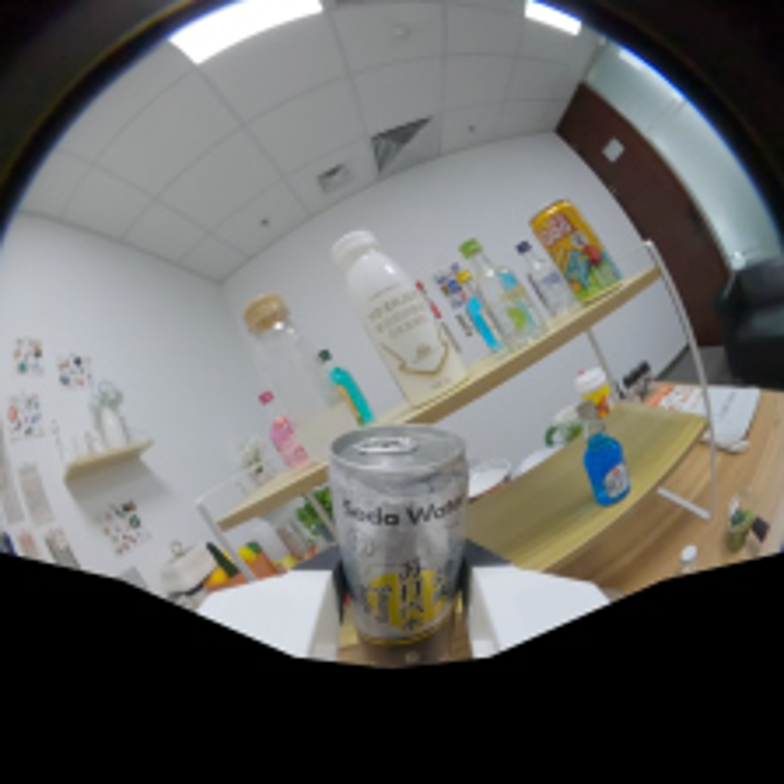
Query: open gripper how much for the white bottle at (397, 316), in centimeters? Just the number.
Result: 4.9
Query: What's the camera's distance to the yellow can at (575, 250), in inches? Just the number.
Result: 8.0
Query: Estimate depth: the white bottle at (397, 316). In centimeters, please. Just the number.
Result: 21.3
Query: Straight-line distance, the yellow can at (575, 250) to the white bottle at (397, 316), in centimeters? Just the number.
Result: 16.6
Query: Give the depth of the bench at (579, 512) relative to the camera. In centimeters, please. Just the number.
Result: 23.8
